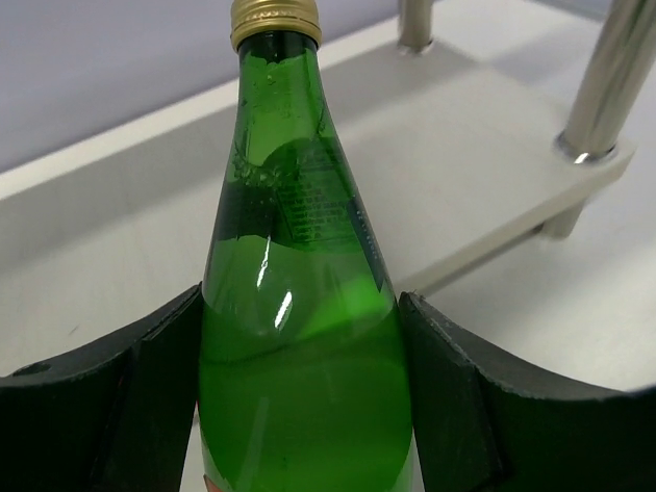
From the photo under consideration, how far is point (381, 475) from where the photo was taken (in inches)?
4.14

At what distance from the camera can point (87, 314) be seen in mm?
195

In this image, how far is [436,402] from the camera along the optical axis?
9.9 centimetres

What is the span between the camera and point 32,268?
0.722ft

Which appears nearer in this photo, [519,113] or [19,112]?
[519,113]

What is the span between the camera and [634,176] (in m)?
0.29

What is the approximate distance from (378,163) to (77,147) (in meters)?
0.34

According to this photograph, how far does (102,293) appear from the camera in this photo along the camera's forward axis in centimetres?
20.2

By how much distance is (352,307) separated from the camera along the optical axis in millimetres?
109

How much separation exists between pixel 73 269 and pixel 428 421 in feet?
0.65

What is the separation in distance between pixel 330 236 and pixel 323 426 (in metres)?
0.05

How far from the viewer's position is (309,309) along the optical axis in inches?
4.17

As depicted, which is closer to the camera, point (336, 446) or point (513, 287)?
point (336, 446)

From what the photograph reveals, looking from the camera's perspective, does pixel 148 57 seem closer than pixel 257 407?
No

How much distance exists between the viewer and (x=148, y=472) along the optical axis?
93 millimetres

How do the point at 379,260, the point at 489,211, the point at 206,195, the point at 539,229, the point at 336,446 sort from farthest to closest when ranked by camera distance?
the point at 539,229 > the point at 206,195 > the point at 489,211 > the point at 379,260 > the point at 336,446

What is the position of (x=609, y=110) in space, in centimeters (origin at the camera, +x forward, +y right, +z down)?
(19.2, 13.3, -6.4)

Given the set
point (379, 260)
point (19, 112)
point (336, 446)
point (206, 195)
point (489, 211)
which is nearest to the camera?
point (336, 446)

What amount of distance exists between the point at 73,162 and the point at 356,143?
12.15 inches

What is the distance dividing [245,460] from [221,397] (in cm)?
1.7

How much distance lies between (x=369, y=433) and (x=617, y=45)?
18.9 centimetres

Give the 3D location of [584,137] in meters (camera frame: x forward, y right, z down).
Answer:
(0.206, 0.130, -0.055)

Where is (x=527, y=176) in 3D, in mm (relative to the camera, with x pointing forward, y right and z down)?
(210, 103, -36)
